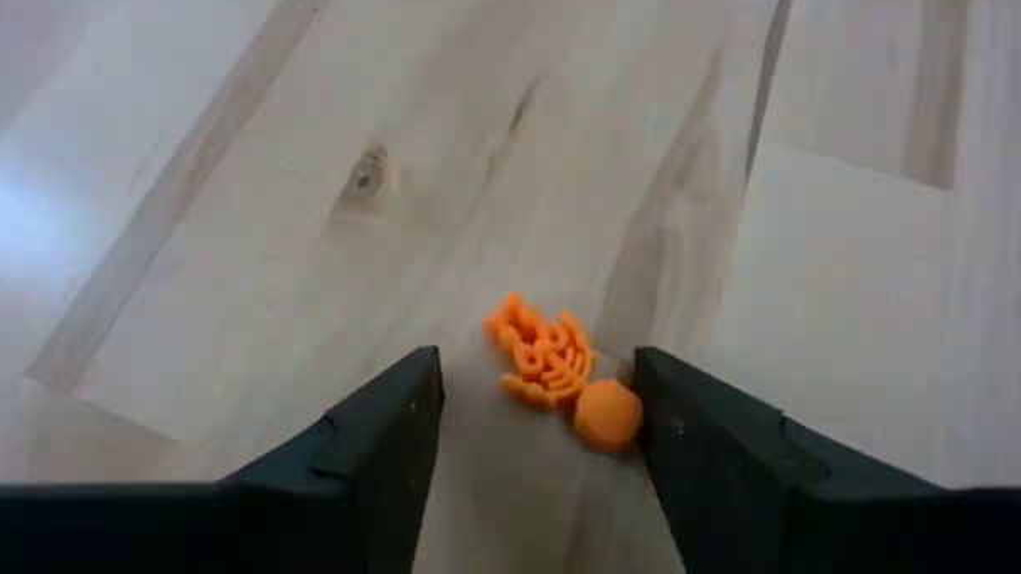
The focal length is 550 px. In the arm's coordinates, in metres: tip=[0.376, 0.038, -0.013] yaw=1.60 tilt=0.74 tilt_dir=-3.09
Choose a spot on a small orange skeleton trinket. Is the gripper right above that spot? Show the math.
Small orange skeleton trinket: at (551, 367)
Spot straight below the gripper: (537, 371)
Error right in the picture ≈ 0.003 m
Error up in the picture ≈ -0.001 m
Picture right, in the arm's axes = (cos(yaw), sin(yaw)) = (cos(1.60), sin(1.60)) = (-0.029, 1.000)
Picture up, in the arm's axes = (-sin(yaw), cos(yaw)) = (-1.000, -0.029)
Move = error right × picture right + error up × picture up = 0.003 × (-0.029, 1.000) + (-0.001) × (-1.000, -0.029) = (0.001, 0.003) m
Target = tip + move = (0.376, 0.038) + (0.001, 0.003) = (0.377, 0.041) m
Distance to move = √(0.001² + 0.003²) = 0.003 m
Lined up (within 0.02 m)? 0.003 < 0.02, so yes
